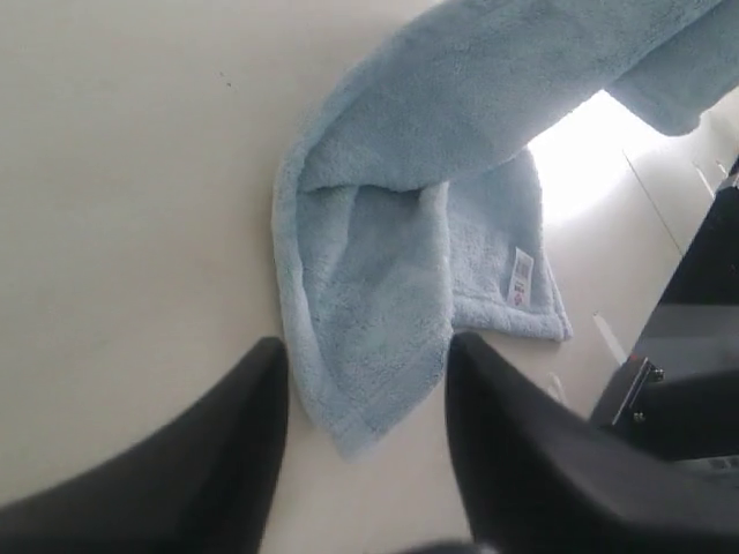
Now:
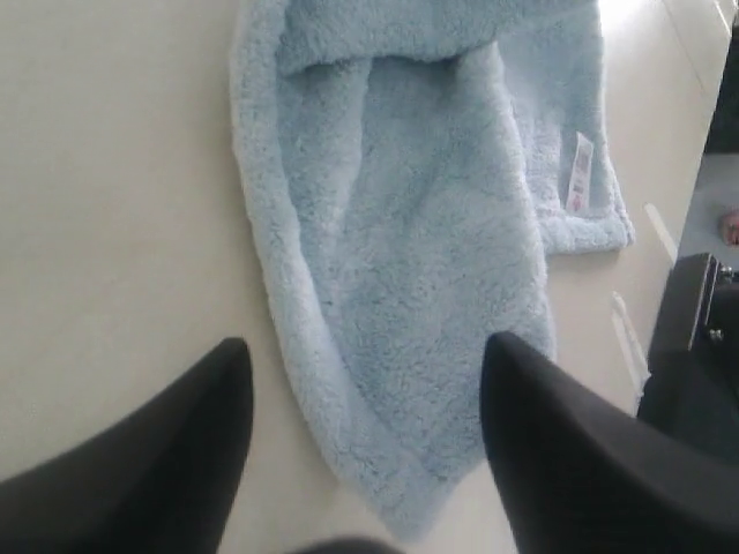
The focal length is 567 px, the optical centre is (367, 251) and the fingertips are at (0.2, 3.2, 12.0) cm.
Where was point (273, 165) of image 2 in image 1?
[291, 235]
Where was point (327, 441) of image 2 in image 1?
[305, 392]
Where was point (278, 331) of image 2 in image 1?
[284, 326]
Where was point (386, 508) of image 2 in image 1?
[335, 435]
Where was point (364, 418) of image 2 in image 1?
[329, 385]
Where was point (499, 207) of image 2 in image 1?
[428, 275]
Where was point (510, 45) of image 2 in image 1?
[470, 188]
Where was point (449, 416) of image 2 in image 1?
[382, 391]
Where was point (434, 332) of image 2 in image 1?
[379, 344]
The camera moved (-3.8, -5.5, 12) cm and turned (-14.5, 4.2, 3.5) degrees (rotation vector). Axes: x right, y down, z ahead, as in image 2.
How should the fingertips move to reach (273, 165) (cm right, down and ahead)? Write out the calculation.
In image 1: (291, 235)
Lens distortion: small
With the camera's turn undone = (291, 235) rotated by (14.5, -4.2, -3.5) degrees = (239, 92)
Disparity in y = 92 - 165 = -73 px
Pixels from centre = 92 - 251 = -159 px
Depth = (focal length × move down - pixels from centre × move ahead) / disparity = (567 × (-5.5) - (-159) × 12) / (-73) = (-3118.5 - (-1908)) / (-73) = -1210.5 / (-73) = 16.6 cm
Right of the camera = (x - centre x) × depth / focal length = (273 - 367) × 16.6 / 567 = -2.8 cm
Down from the camera = (y - centre y) × depth / focal length = (165 - 251) × 16.6 / 567 = -2.5 cm
Offset = (right, down, depth) - fingertips = (-2.8, -2.5, 16.6) - (0.2, 3.2, 12.0) = (-3.0, -5.7, 4.6) cm
If I closed now, would that point be between the fingertips? no
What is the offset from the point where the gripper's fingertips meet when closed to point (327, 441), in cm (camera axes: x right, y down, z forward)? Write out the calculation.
In image 1: (305, 392)
Lens distortion: small
With the camera's turn undone = (305, 392) rotated by (14.5, -4.2, -3.5) degrees = (269, 251)
Disparity in y = 251 - 441 = -190 px
Pixels from centre = 251 - 251 = 0 px
Depth = (focal length × move down - pixels from centre × move ahead) / disparity = (567 × (-5.5) - 0 × 12) / (-190) = (-3118.5 - 0) / (-190) = -3118.5 / (-190) = 16.4 cm
Right of the camera = (x - centre x) × depth / focal length = (327 - 367) × 16.4 / 567 = -1.2 cm
Down from the camera = (y - centre y) × depth / focal length = (441 - 251) × 16.4 / 567 = 5.5 cm
Offset = (right, down, depth) - fingertips = (-1.2, 5.5, 16.4) - (0.2, 3.2, 12.0) = (-1.4, 2.3, 4.4) cm
If I closed now, would that point be between the fingertips? no
